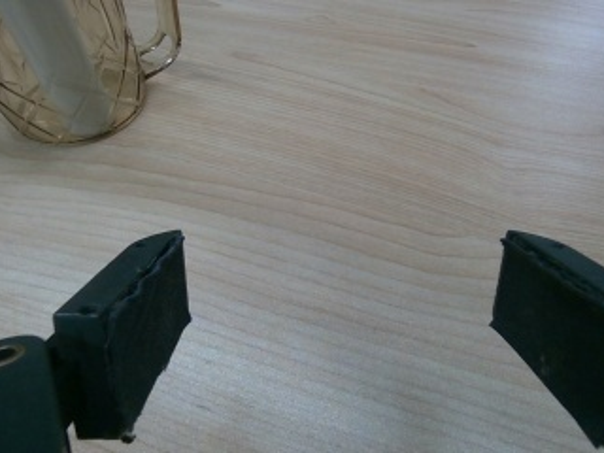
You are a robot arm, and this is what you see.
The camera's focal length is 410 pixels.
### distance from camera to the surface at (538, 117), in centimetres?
21.5 cm

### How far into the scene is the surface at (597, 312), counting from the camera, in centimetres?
6.5 cm

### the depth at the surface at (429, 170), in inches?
7.6 in

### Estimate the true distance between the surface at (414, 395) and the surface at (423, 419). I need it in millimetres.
8 mm

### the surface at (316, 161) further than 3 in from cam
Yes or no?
yes

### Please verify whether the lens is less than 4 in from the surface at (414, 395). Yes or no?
no

